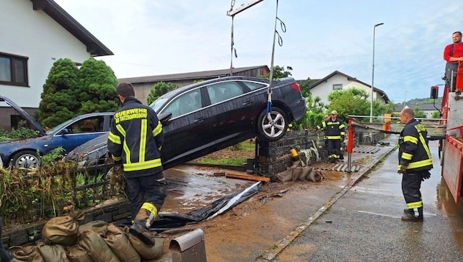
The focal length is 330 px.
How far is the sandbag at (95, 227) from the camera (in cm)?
333.0
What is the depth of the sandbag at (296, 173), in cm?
755.1
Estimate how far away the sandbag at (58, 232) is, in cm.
288.9
